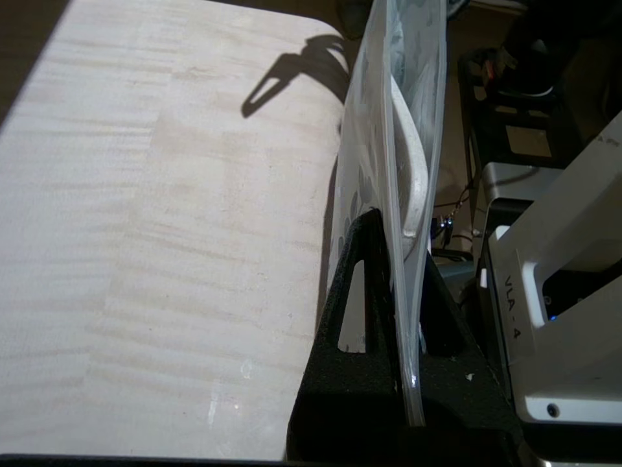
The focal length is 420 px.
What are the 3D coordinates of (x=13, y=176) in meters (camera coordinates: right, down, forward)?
(-0.163, -0.031, 0.245)

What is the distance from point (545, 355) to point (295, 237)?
0.241 meters

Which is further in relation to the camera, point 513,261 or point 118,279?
point 513,261

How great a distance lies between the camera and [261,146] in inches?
11.04

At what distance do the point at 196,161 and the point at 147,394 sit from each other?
0.449 ft

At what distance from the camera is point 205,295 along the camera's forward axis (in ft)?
0.735

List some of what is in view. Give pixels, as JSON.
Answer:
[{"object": "bag", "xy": [377, 98]}]

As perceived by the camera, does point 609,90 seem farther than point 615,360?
Yes

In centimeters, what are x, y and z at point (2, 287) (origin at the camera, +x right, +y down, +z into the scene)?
(-14.8, 2.6, 21.3)

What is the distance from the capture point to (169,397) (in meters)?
0.197

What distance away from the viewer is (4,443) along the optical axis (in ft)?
0.593

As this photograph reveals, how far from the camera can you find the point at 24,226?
231mm

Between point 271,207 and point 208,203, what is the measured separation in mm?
36

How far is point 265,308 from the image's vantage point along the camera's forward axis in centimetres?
22.5

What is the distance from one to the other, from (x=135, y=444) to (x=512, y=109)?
56.5 cm

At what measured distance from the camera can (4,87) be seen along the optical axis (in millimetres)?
277

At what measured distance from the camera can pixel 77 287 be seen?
0.715ft
